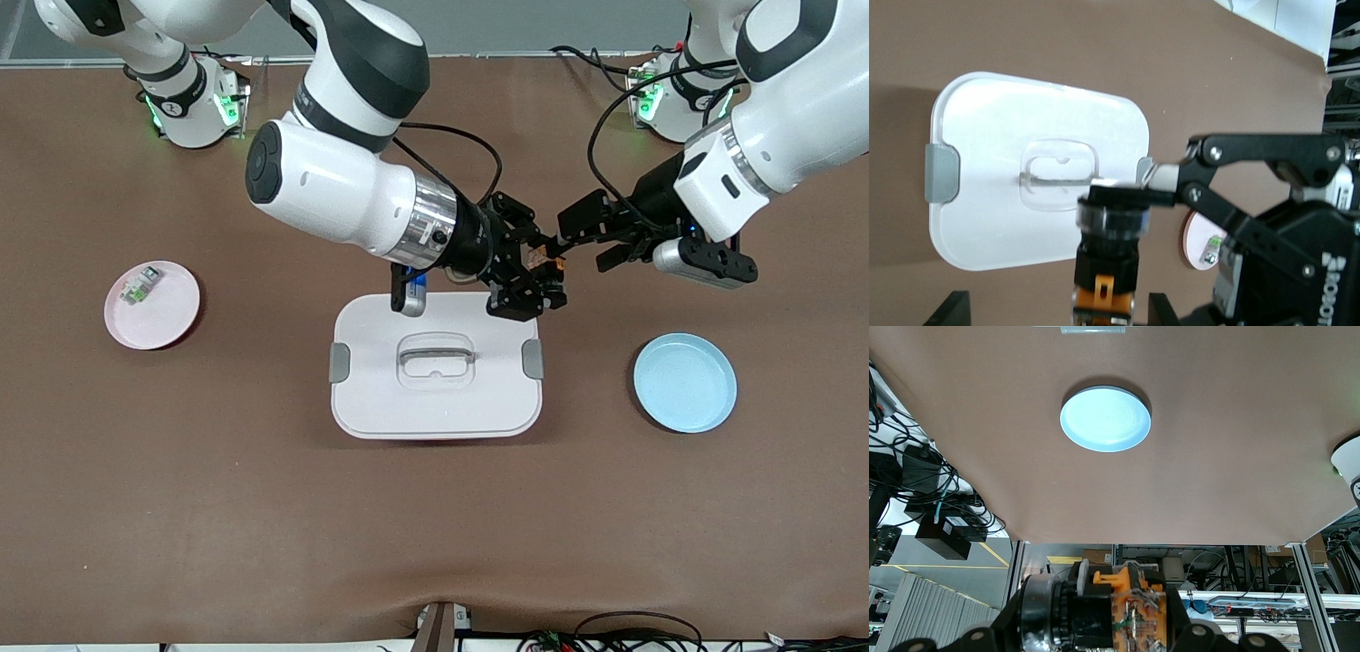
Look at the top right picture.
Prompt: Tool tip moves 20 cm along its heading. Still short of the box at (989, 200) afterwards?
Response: yes

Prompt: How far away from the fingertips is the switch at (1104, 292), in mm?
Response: 30 mm

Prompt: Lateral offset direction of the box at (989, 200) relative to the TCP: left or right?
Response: left

